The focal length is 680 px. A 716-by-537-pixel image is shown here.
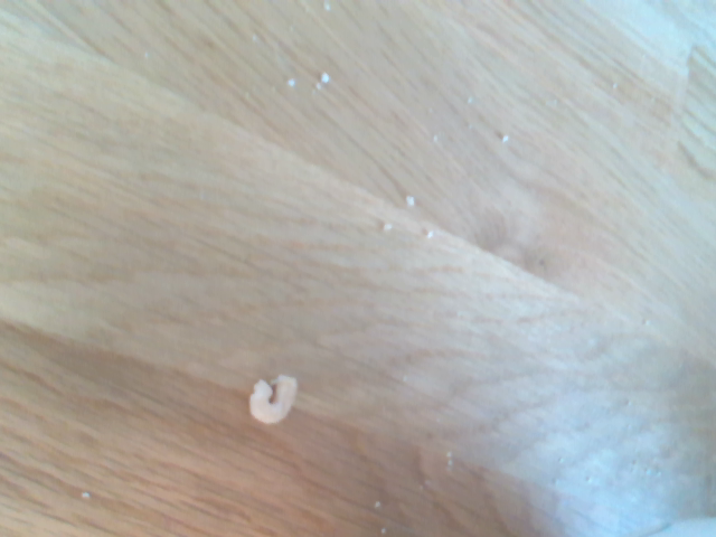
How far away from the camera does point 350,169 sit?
152 mm

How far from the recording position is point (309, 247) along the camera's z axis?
14.5cm

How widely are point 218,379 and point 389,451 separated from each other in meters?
0.043

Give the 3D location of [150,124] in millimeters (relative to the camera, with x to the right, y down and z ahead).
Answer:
(-40, -28, 130)

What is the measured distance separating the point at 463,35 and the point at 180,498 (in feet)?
0.417

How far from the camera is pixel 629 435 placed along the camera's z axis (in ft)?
0.623

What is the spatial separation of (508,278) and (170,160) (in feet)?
0.290

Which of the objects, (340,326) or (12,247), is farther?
(340,326)

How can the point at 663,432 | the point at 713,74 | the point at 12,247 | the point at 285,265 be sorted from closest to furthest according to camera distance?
the point at 12,247 → the point at 285,265 → the point at 663,432 → the point at 713,74

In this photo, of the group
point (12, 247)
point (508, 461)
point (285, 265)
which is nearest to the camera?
point (12, 247)

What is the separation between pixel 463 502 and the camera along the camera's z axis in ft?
0.522

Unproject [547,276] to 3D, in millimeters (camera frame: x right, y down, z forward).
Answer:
(50, 2, 180)

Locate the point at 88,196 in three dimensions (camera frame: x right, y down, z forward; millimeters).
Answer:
(-49, -13, 123)

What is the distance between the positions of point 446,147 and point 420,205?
0.69 inches

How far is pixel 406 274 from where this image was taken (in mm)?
157

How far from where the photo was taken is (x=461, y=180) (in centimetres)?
16.8

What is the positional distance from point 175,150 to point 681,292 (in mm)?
157

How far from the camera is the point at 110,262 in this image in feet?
0.408

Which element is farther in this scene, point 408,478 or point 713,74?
point 713,74

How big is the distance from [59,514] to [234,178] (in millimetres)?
69

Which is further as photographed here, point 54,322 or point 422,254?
point 422,254

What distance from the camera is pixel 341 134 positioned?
15.2cm

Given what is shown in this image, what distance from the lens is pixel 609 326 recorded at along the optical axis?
0.623 ft
